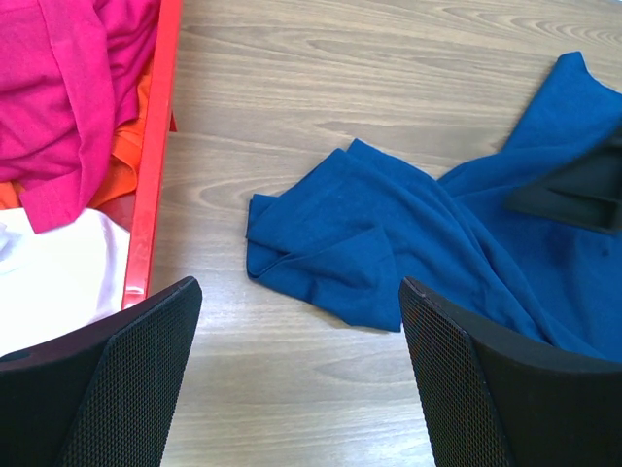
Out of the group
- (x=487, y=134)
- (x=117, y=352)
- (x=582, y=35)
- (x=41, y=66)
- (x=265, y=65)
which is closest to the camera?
(x=117, y=352)

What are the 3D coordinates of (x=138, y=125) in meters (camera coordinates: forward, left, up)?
(0.303, 0.140, 0.090)

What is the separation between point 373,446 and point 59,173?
320 millimetres

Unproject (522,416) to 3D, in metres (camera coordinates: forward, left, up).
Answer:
(0.062, -0.035, -0.030)

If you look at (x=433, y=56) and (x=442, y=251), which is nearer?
(x=442, y=251)

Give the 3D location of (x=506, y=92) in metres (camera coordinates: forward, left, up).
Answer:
(0.424, -0.218, 0.163)

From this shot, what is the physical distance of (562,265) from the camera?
374 mm

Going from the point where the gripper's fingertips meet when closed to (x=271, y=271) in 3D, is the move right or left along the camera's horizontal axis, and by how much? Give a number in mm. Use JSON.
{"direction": "left", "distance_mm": 27}

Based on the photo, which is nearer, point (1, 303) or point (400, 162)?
point (1, 303)

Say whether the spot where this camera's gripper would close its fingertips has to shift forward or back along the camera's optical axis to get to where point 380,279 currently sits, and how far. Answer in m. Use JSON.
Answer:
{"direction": "forward", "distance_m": 0.149}

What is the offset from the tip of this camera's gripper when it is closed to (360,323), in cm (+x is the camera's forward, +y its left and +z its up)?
(15.9, -4.4, -5.0)

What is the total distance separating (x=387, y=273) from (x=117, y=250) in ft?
0.682

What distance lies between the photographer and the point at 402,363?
1.062 feet

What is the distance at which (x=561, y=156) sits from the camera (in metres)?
0.378

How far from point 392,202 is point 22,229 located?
0.283 m

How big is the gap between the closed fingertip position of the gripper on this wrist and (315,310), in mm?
175

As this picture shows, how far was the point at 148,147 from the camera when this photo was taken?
24.4 centimetres

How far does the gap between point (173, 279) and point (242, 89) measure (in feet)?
0.609

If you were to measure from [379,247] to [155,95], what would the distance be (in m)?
0.195

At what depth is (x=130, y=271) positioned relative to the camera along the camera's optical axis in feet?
0.734

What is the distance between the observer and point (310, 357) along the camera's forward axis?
309mm

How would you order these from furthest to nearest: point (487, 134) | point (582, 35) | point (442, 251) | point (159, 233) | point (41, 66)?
point (582, 35) > point (487, 134) > point (442, 251) > point (159, 233) > point (41, 66)

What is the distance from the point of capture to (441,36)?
0.425m

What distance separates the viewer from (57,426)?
0.069 m

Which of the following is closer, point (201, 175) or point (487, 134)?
point (201, 175)

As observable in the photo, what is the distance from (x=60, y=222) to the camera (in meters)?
0.273

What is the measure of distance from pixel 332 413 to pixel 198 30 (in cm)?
36.6
